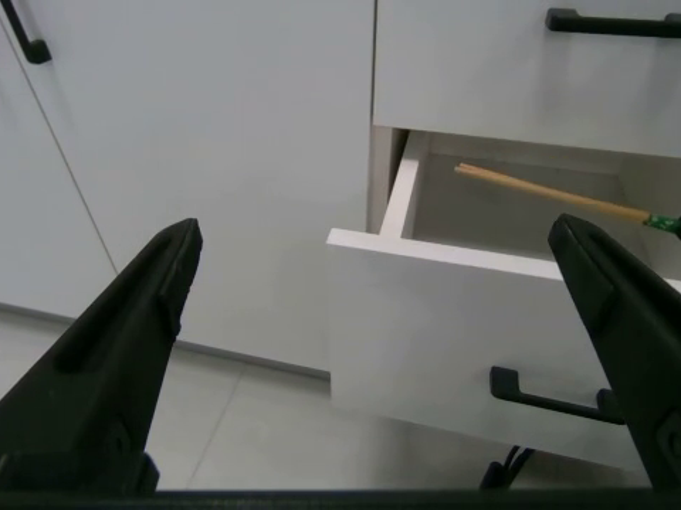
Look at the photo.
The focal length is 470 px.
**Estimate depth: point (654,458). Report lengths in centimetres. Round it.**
I'd estimate 9 cm.

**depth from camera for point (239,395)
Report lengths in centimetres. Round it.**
It's 80 cm away.

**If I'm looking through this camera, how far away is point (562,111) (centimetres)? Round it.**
Around 40 cm.

